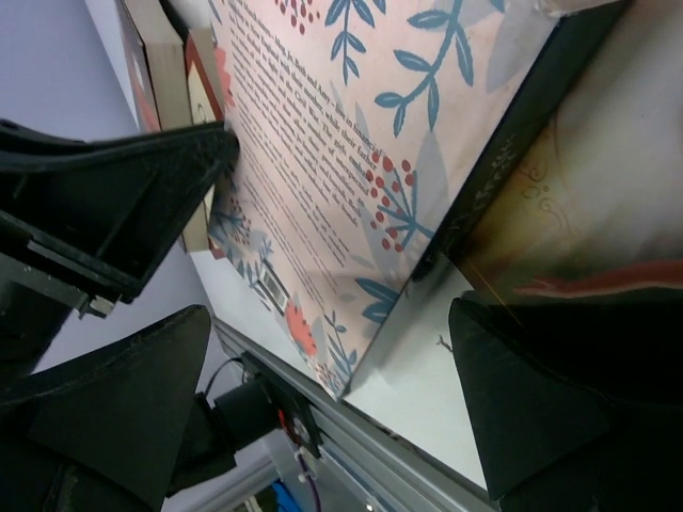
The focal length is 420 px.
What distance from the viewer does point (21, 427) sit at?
63 mm

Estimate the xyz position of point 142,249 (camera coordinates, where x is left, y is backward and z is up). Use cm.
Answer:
(9.6, -20.0, 0.5)

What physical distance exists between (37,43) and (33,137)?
21.11 inches

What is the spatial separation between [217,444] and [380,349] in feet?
0.906

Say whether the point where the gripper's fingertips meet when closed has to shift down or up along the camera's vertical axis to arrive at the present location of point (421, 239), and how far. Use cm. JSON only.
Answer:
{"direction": "up", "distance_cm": 2.4}

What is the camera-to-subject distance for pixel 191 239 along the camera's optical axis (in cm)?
38.5

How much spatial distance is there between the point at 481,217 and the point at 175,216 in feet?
0.478

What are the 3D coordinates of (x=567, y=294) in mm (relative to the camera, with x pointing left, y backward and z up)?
(-55, -103, -9)

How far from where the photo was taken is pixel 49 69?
0.599 metres

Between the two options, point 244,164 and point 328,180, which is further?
point 244,164

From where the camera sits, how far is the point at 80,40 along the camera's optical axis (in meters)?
0.615

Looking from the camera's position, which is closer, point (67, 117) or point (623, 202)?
point (623, 202)

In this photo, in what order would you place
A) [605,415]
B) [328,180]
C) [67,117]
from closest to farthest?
[605,415]
[328,180]
[67,117]

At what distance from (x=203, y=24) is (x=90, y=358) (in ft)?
0.777

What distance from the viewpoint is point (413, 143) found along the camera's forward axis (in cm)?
9.6

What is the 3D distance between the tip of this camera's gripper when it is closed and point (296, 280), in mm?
53

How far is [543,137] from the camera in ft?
0.302

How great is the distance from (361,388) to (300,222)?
144 millimetres

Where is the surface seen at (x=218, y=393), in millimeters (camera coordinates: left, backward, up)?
(219, -734, -234)

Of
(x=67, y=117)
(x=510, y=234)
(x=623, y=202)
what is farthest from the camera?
(x=67, y=117)

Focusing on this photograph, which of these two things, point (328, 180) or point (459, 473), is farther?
point (459, 473)

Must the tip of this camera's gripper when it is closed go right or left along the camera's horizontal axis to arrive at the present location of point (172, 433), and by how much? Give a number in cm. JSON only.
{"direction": "left", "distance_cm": 4.2}

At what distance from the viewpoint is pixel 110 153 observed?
180 millimetres

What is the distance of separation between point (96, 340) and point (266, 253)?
55.8 cm

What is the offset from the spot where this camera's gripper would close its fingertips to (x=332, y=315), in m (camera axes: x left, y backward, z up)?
(0.000, -0.031, -0.005)

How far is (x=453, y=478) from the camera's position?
21.7cm

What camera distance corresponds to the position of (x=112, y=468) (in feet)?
0.285
